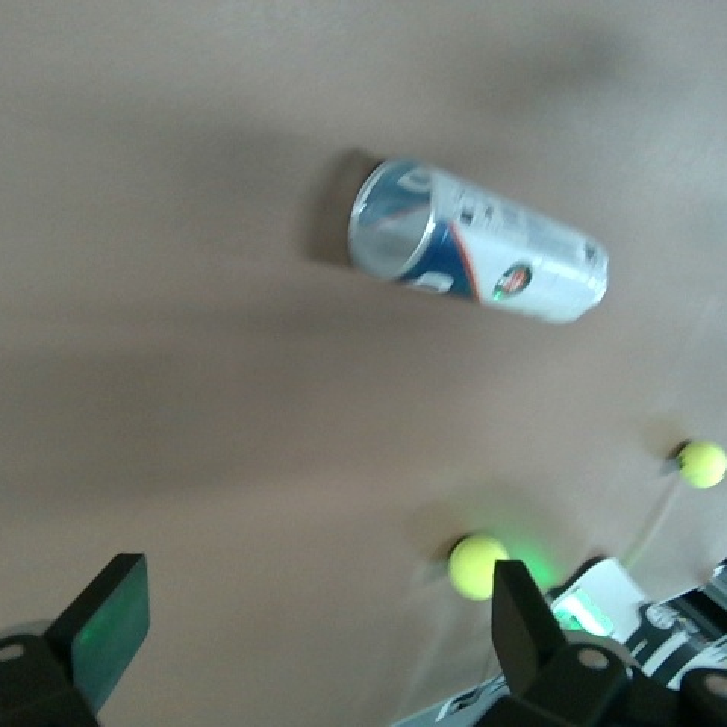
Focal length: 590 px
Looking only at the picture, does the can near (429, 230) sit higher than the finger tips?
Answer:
Yes.
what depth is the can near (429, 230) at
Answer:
Relative to the camera, the can near (429, 230) sits at a depth of 0.349 m.
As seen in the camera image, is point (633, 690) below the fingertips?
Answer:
Yes.
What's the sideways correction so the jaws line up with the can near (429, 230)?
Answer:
The arm's lateral step to align the jaws with the can near (429, 230) is 0.053 m right.
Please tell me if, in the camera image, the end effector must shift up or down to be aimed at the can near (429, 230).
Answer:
For the jaws to point directly at the can near (429, 230), the camera frame direction is up.
